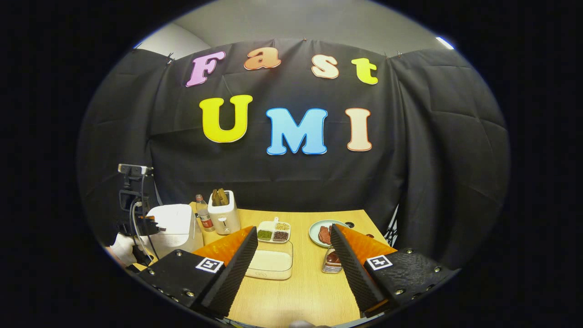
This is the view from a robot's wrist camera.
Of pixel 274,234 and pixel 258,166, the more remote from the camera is pixel 258,166.
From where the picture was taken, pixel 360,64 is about 28.9 in away.
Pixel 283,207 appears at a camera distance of 35.3 in.
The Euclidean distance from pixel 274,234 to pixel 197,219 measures 17.4 in.
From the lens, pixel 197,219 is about 24.7 in away.
